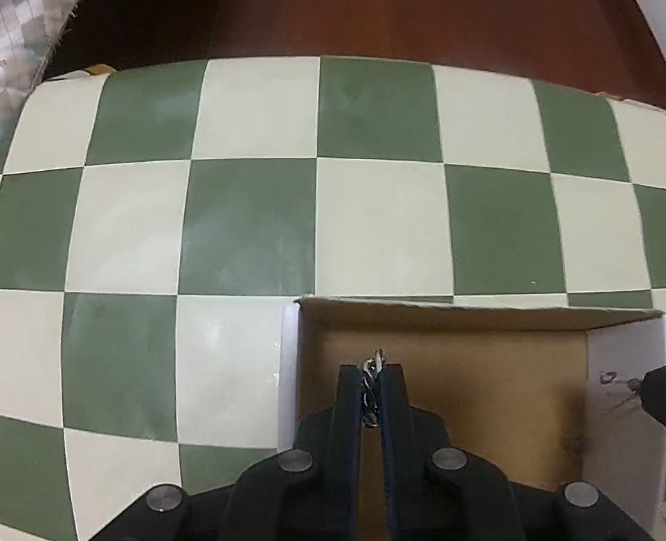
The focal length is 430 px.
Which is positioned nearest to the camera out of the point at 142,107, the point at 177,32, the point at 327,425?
the point at 327,425

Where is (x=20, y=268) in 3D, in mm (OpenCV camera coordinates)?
(-201, -1, 218)

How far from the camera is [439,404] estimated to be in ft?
0.706

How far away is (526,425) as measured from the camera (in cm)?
21.4

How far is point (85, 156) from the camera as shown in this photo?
0.235 meters

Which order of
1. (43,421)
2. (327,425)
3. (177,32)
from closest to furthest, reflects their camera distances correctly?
(327,425) → (43,421) → (177,32)

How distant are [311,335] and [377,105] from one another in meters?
0.146

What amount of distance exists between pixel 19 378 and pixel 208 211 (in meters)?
0.163

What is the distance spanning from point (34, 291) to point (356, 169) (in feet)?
0.701

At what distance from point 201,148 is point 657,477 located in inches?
12.17

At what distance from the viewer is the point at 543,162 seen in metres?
0.249

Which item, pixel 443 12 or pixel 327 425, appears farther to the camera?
pixel 443 12

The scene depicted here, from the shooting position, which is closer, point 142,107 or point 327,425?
point 327,425

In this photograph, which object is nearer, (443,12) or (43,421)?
(43,421)

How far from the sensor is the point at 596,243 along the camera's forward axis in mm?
240

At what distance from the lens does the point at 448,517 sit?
66 millimetres

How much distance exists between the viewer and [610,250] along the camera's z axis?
23.9 centimetres

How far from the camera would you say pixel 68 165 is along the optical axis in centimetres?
23.3

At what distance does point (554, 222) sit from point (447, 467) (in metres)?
0.215

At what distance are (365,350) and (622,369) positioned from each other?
144 mm

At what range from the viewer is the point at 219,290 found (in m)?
0.223

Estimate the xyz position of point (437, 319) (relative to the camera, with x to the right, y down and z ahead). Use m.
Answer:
(0.046, 0.022, 0.185)

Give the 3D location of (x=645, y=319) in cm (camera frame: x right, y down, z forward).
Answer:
(15.7, 2.6, 17.2)
